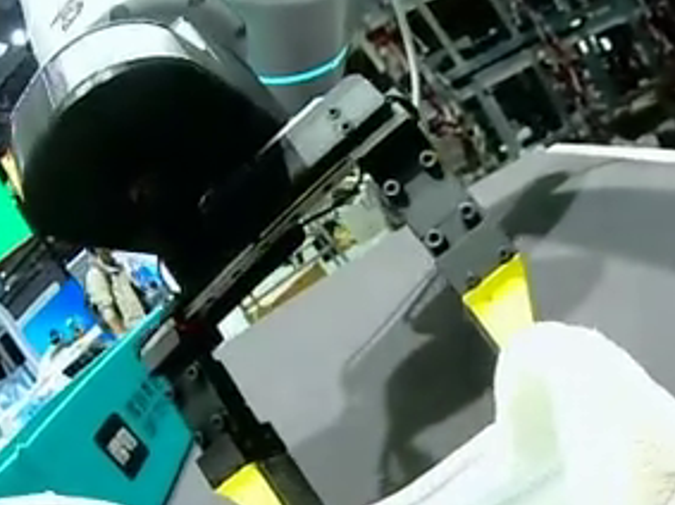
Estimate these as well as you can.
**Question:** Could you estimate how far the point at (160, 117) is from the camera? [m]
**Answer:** 0.13 metres

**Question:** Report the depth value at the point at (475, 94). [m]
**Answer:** 2.15 metres

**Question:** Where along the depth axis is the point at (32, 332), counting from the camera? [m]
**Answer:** 5.45 metres

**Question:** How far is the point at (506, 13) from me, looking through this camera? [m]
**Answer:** 2.06 metres

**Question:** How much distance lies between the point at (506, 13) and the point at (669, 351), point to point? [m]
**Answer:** 2.27 metres

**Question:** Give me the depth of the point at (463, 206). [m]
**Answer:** 0.14 metres

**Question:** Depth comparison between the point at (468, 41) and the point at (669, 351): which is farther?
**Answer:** the point at (468, 41)

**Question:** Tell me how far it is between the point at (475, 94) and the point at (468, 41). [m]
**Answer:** 0.27 metres

